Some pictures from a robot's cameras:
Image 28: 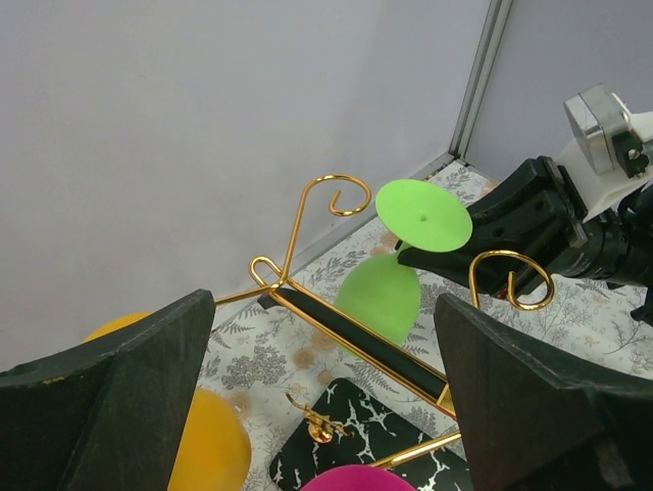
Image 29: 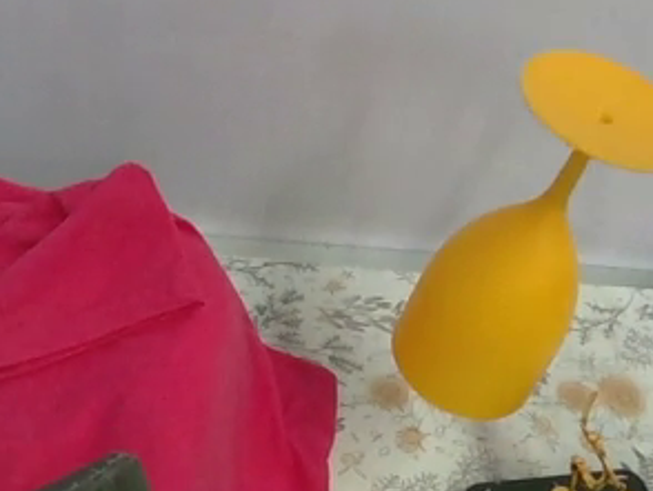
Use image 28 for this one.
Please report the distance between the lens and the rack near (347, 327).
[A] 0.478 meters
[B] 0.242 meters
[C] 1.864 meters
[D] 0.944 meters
B
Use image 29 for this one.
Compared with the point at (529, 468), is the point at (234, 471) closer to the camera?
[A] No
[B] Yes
B
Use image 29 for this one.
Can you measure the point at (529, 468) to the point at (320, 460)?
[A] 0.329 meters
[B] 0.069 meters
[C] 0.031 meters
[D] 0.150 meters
D
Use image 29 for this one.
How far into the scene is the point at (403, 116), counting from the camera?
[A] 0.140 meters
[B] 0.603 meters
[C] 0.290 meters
B
